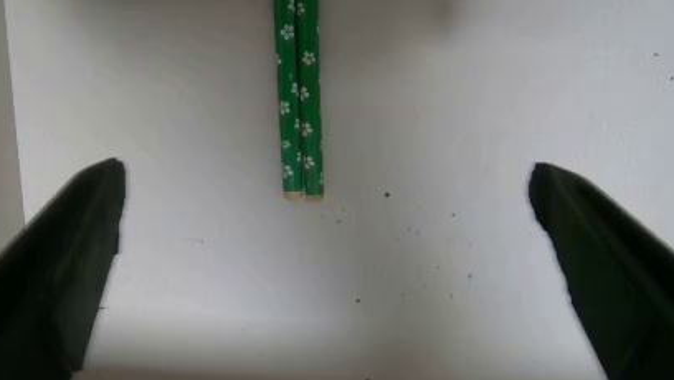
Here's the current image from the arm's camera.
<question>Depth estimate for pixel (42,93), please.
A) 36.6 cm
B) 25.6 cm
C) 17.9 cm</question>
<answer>C</answer>
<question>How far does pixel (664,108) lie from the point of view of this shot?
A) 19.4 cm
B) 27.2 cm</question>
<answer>A</answer>
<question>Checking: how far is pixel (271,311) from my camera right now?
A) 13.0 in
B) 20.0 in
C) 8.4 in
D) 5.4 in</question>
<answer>C</answer>
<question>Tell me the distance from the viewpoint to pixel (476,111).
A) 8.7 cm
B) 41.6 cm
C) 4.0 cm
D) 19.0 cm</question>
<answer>D</answer>
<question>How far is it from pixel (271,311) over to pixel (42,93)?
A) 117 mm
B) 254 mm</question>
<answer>A</answer>
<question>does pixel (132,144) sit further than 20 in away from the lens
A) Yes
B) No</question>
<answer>B</answer>
